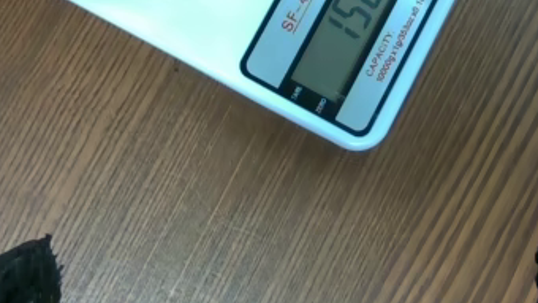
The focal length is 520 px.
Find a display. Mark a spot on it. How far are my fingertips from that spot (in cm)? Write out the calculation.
Where the fingertips would meet: pixel (305, 272), depth ≈ 9.5 cm
Display: pixel (352, 16), depth ≈ 20.0 cm
Ahead = object depth − fingertip depth = 20.0 − 9.5 = 10.5 cm
Right of the fingertips ≈ 1.7 cm
Down from the fingertips ≈ -6.2 cm
Straight-line distance = √(ahead² + right² + down²) = √(10.5² + 1.7² + (-6.2)²) = 12.3 cm
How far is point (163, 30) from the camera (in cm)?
19.5
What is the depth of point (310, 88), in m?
0.198
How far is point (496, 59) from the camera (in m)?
0.219
